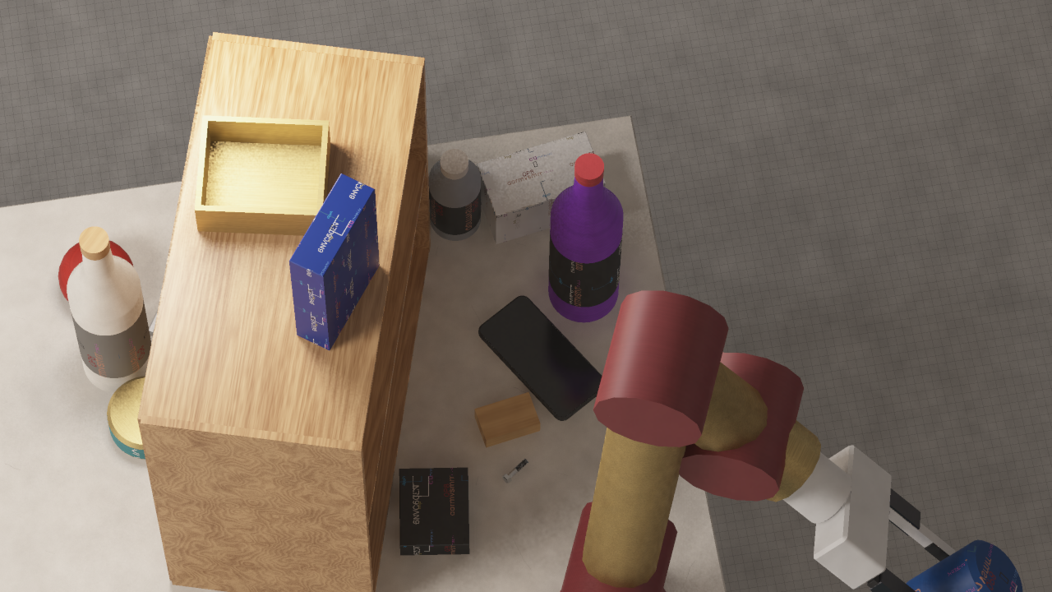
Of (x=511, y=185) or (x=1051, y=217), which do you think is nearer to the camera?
(x=511, y=185)

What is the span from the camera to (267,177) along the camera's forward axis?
13.184ft

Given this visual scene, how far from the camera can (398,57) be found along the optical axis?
4.077m

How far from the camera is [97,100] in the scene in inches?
215.27

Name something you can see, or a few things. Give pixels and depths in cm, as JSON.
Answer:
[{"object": "bottle", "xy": [108, 314], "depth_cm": 422.2}, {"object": "box", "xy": [528, 185], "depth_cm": 442.3}]

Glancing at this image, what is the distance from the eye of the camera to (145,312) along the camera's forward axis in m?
4.310

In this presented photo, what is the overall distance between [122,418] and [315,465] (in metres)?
0.455

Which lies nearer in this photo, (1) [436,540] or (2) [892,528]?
(1) [436,540]

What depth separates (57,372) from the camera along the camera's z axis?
14.455ft

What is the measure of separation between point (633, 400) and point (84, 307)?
833 millimetres

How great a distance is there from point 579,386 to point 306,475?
0.503 meters

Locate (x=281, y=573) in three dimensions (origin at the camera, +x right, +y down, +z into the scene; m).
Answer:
(-0.251, 0.285, 4.232)

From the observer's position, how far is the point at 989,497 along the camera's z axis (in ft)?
17.195

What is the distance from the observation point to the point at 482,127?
5456 mm

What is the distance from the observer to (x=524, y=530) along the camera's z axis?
14.219 feet

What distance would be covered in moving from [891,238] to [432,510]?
1260 mm

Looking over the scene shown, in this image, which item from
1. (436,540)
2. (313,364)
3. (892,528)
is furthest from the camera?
(892,528)

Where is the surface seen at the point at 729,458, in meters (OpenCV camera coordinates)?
(0.187, 0.149, 3.779)
